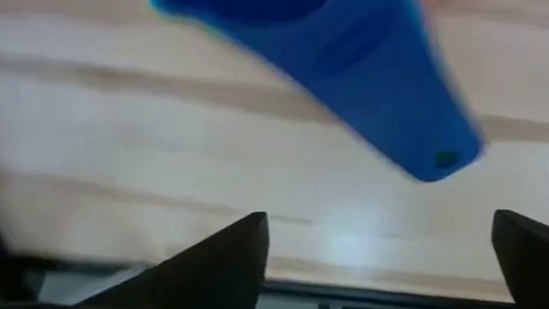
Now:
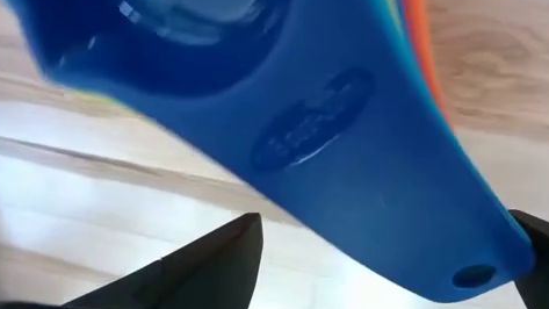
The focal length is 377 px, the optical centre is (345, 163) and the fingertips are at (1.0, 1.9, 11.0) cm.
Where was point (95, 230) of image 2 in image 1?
[110, 145]
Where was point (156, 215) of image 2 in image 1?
[169, 123]
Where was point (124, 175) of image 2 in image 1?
[134, 85]
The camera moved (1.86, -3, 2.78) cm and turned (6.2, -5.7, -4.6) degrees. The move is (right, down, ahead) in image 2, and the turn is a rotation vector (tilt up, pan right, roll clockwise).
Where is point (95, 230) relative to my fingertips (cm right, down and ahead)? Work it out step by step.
In image 1: (110, 145)
Lens distortion: small
Without the rotation = (110, 145) rotated by (-6.2, 5.7, 4.6) degrees = (160, 169)
Disparity in x = 160 - 95 = 65 px
Pixels from centre = 160 - 345 = -185 px
Depth = (focal length * move right - pixels from centre * move ahead) / disparity = (377 * 1.86 - (-185) * 2.78) / 65 = (701.22 - (-514.3)) / 65 = 1215.52 / 65 = 18.7 cm
Right of the camera = (x - centre x) * depth / focal length = (95 - 345) * 18.7 / 377 = -12.4 cm
Down from the camera = (y - centre y) * depth / focal length = (230 - 163) * 18.7 / 377 = 3.3 cm
From the fingertips = (right, down, depth) - fingertips = (-12.4, 3.3, 18.7) - (1.0, 1.9, 11.0) = (-13.4, 1.4, 7.7) cm
If I closed now, would that point be between the fingertips? no
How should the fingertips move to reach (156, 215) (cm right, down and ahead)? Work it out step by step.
In image 1: (169, 123)
Lens distortion: small
Without the rotation = (169, 123) rotated by (-6.2, 5.7, 4.6) degrees = (216, 153)
Disparity in y = 153 - 215 = -62 px
Pixels from centre = 153 - 163 = -10 px
Depth = (focal length * move down - pixels from centre * move ahead) / disparity = (377 * (-3) - (-10) * 2.78) / (-62) = (-1131 - (-27.8)) / (-62) = -1103.2 / (-62) = 17.8 cm
Right of the camera = (x - centre x) * depth / focal length = (156 - 345) * 17.8 / 377 = -8.9 cm
Down from the camera = (y - centre y) * depth / focal length = (215 - 163) * 17.8 / 377 = 2.5 cm
From the fingertips = (right, down, depth) - fingertips = (-8.9, 2.5, 17.8) - (1.0, 1.9, 11.0) = (-9.9, 0.6, 6.8) cm
If I closed now, would that point be between the fingertips? no
